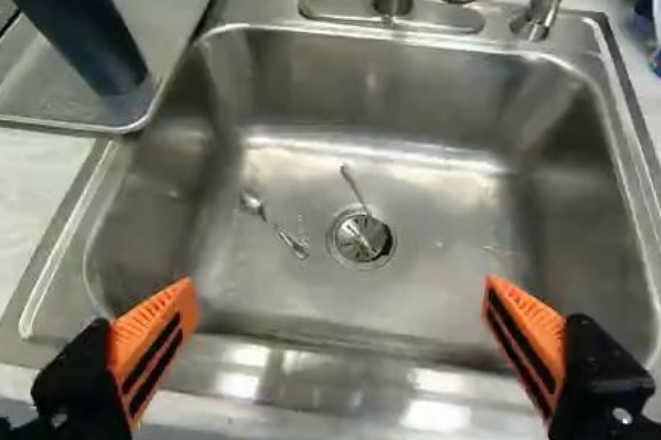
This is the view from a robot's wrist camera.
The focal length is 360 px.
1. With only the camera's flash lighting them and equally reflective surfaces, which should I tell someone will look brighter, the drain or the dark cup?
the dark cup
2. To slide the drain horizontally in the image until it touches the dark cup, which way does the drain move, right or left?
left
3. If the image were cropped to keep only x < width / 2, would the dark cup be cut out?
no
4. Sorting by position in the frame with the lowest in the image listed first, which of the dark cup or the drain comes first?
the drain
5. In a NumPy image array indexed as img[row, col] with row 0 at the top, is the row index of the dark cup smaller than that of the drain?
yes
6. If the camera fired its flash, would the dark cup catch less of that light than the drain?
no
